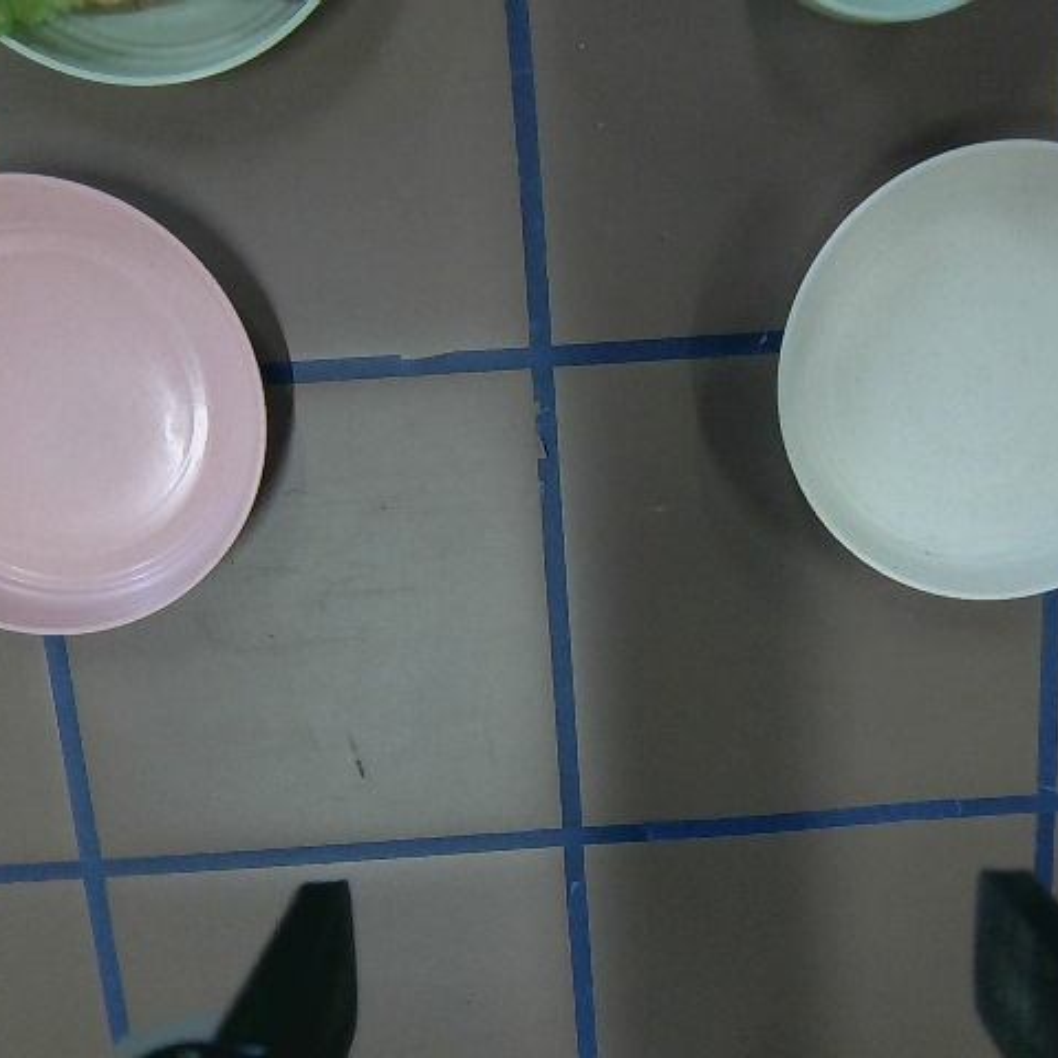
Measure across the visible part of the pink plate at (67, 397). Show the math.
Physical span ≈ 19.7 cm
Edge pixels: (66, 181), (66, 631)
Span in pixels = 631 − 181 = 450 px
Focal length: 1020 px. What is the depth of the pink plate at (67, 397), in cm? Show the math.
Depth = focal length × physical span ÷ span in pixels = 1020 × 19.7 ÷ 450 = 44.7 cm
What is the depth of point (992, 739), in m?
0.513
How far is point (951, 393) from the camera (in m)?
0.471
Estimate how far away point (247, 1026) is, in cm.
11.2
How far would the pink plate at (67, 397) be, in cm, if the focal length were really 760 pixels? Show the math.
Depth = focal length × physical span ÷ span in pixels = 760 × 19.7 ÷ 450 = 33.3 cm
